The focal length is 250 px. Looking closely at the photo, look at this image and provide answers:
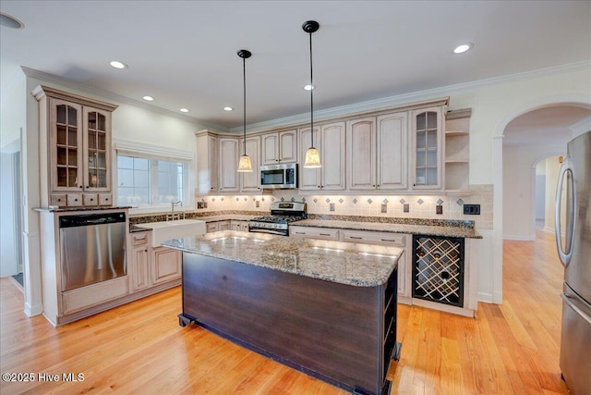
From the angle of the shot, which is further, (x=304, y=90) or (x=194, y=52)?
(x=304, y=90)

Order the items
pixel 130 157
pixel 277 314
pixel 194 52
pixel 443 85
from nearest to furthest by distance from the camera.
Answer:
1. pixel 277 314
2. pixel 194 52
3. pixel 443 85
4. pixel 130 157

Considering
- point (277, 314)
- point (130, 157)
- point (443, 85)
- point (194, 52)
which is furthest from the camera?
point (130, 157)

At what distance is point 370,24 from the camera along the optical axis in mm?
2061

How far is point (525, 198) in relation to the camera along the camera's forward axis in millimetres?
7105

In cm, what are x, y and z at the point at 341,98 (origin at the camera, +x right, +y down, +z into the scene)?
(67, -144, 370)

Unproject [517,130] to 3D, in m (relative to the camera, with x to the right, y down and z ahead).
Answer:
(4.71, -1.41, 5.39)

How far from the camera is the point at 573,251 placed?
175cm

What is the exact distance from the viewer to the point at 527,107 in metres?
2.95

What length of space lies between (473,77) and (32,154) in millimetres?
5110

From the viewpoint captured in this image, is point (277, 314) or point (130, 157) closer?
point (277, 314)

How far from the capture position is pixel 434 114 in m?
3.15

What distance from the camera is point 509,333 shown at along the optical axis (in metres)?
2.52

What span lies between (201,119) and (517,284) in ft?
19.1

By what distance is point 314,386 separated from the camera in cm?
186

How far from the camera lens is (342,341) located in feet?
5.67

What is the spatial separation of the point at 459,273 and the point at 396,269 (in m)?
1.37

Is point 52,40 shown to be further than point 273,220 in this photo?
No

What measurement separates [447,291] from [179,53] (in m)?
3.83

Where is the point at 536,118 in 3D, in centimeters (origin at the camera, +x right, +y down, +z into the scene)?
(431, -140, 454)

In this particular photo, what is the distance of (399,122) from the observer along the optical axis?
331 centimetres

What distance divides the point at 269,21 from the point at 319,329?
237 centimetres

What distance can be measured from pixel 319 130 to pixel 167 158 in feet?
8.45
